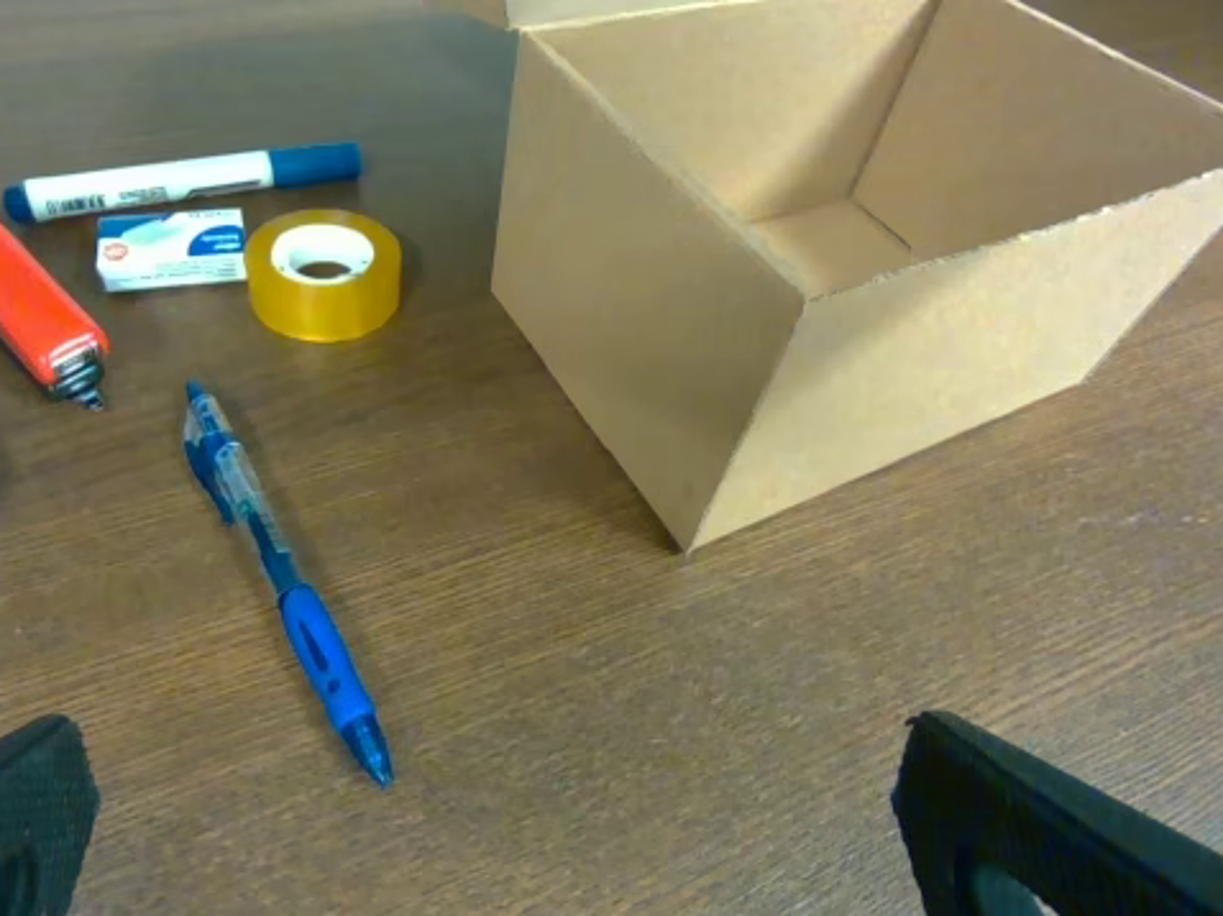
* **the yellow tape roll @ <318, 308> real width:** 53 millimeters
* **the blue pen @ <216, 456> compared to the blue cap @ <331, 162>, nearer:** the blue pen
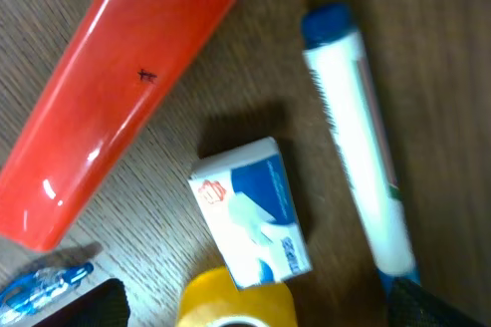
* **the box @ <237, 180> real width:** 30 millimeters
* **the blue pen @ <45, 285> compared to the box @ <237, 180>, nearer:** the box
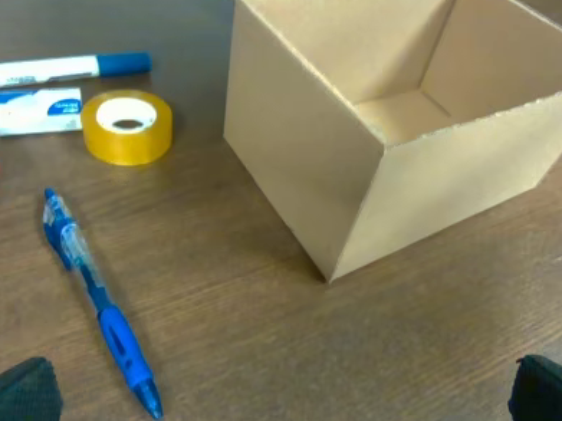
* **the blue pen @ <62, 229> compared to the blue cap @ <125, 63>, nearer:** the blue pen
